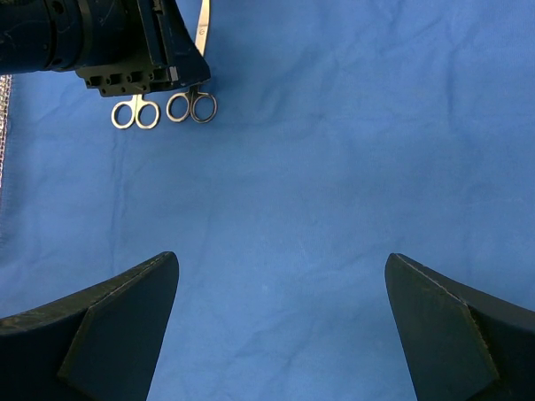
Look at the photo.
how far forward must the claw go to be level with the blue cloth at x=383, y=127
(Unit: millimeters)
approximately 156mm

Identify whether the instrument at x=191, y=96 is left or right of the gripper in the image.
left

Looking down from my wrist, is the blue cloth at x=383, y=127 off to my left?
no

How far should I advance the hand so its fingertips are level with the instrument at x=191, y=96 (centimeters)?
approximately 21.4cm

